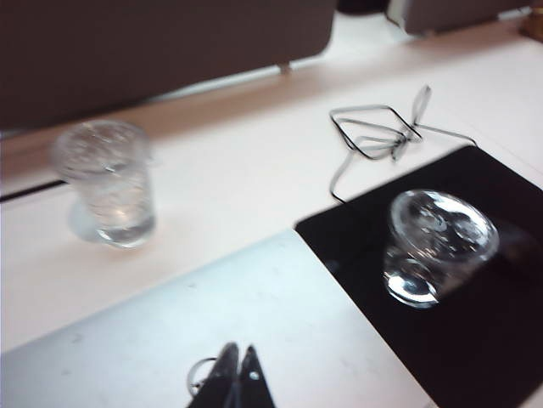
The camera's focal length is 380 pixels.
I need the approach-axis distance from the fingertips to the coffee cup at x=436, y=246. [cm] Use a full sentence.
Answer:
Along the gripper's pointing direction, the coffee cup at x=436, y=246 lies ahead of the fingertips by 22.7 cm.
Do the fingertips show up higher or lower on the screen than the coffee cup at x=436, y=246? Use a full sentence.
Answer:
In the photo, the fingertips appear lower than the coffee cup at x=436, y=246.
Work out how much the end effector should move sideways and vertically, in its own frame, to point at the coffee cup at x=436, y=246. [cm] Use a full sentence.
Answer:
To center the coffee cup at x=436, y=246 on the tool axis, the gripper moves 15.1 cm right and 12.5 cm down.
